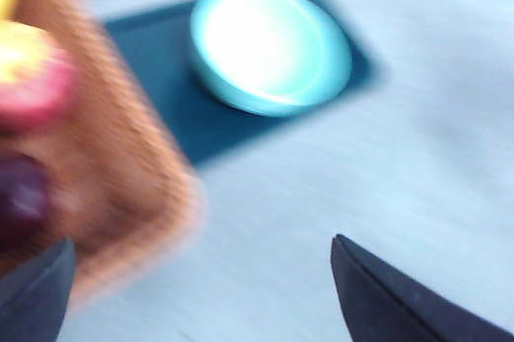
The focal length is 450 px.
<question>In the approach direction, what's the distance between the fingertips and the plum located at (3, 199)?
A: 10.8 centimetres
B: 17.6 centimetres
C: 6.6 centimetres
D: 28.7 centimetres</question>
<answer>A</answer>
<question>Tell me which way, left or right, the TCP should go for the plum located at (3, 199).
A: left
B: right</question>
<answer>A</answer>
